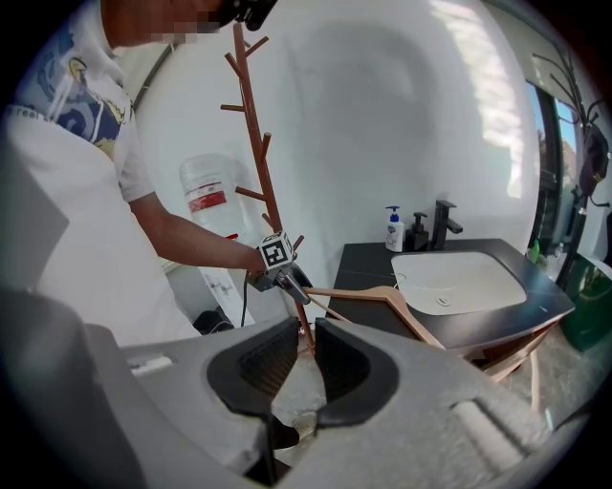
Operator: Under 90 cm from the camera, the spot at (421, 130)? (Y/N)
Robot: Y
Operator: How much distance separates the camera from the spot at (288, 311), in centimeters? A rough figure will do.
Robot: 103
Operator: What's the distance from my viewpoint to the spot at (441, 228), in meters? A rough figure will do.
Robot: 0.44
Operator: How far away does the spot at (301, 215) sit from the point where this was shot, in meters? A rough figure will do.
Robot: 0.68
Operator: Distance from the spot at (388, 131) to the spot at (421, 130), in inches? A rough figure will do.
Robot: 5
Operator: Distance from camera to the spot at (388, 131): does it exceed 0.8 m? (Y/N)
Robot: N
